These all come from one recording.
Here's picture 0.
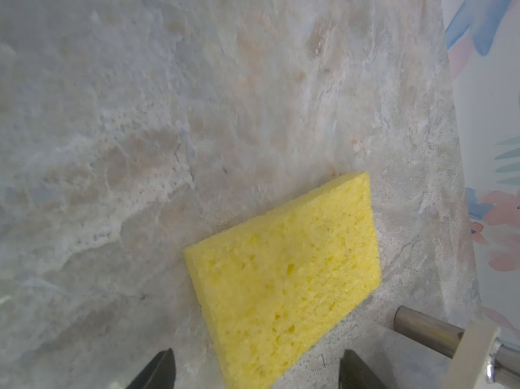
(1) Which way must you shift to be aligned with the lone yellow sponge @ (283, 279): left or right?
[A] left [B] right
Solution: B
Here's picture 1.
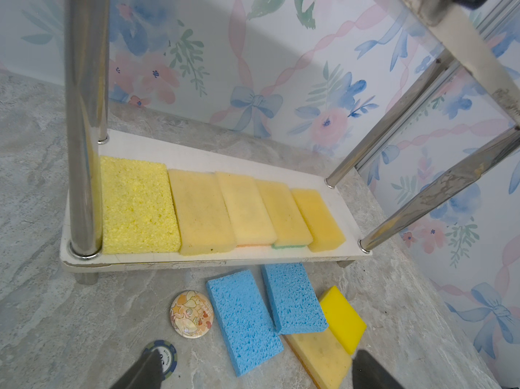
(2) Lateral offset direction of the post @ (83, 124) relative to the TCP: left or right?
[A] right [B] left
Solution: B
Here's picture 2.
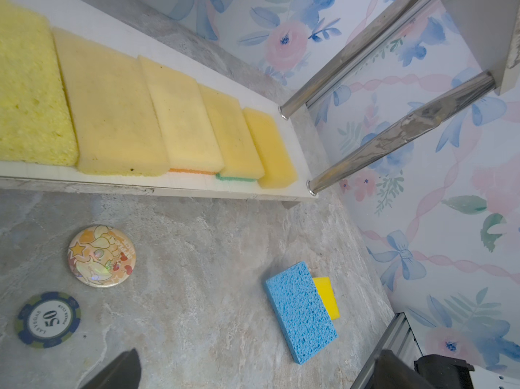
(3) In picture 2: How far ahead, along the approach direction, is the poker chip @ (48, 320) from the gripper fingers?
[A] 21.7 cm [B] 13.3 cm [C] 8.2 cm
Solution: C
